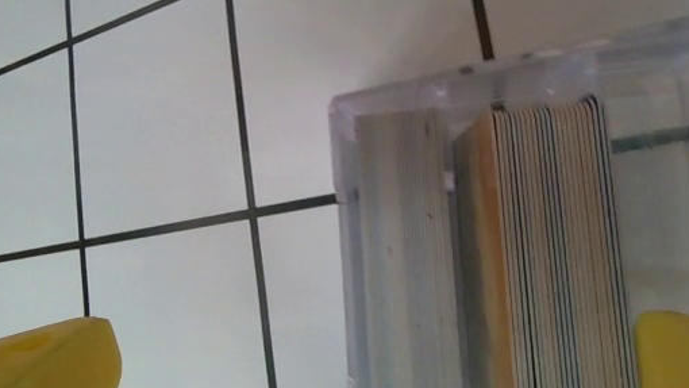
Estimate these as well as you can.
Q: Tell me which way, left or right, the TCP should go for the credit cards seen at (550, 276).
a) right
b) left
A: a
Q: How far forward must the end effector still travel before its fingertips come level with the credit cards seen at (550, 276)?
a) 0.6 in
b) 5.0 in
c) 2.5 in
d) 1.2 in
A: a
